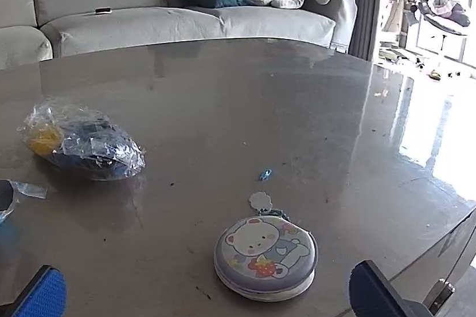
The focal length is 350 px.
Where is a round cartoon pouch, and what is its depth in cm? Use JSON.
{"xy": [264, 257], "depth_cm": 17.8}
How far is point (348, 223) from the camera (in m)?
0.224
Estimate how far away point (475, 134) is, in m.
0.380
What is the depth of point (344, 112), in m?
0.407
